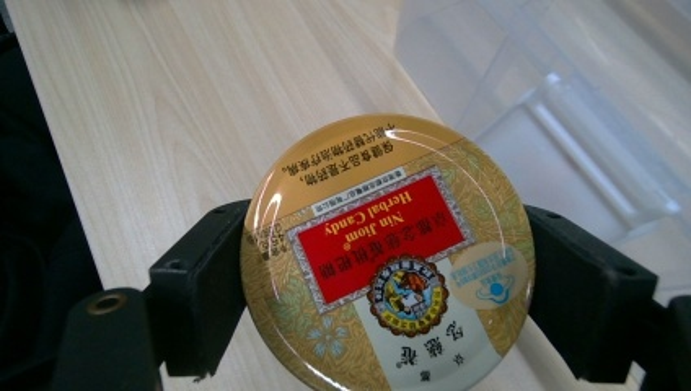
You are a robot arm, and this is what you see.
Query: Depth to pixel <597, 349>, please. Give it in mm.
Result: 67 mm
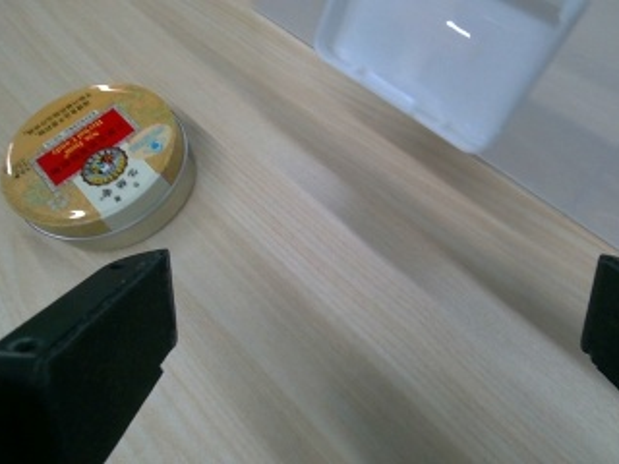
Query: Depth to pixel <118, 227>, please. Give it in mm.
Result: 162 mm
